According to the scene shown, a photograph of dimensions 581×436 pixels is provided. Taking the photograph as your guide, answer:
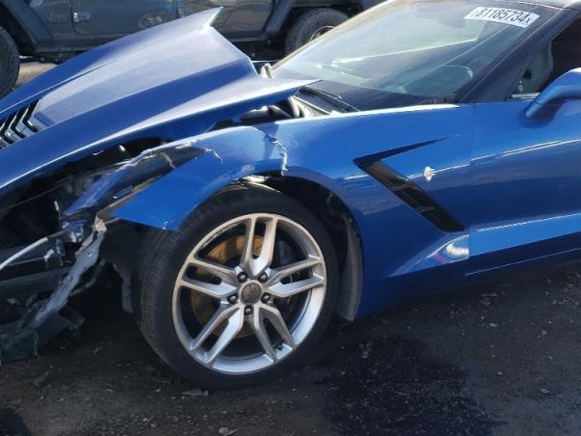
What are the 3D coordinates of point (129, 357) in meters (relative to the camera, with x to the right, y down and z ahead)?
(-0.62, 0.54, 3.74)

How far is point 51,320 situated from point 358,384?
1110mm

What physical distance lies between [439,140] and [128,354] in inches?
58.4

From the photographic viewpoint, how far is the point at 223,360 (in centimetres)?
347

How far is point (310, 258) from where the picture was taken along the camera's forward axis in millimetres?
3535

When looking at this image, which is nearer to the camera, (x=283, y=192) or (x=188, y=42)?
(x=283, y=192)

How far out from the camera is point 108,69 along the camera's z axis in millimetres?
4379

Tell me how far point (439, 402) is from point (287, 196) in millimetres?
931

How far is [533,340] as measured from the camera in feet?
12.4

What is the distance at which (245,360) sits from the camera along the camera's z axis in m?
3.49

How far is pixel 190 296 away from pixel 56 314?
0.46 meters

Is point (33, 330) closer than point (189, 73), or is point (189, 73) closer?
point (33, 330)

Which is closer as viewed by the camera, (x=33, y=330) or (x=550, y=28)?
(x=33, y=330)

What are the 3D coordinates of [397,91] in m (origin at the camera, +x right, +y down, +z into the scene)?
(0.46, -0.55, 4.04)

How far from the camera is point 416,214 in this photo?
3.62 metres

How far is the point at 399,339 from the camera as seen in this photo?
150 inches

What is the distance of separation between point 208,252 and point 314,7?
22.2 ft

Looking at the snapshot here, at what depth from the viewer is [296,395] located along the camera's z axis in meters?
3.43

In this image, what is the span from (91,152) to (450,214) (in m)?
1.39

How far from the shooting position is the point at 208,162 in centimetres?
335

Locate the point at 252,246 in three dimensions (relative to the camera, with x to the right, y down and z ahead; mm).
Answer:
(-134, 103, 3474)
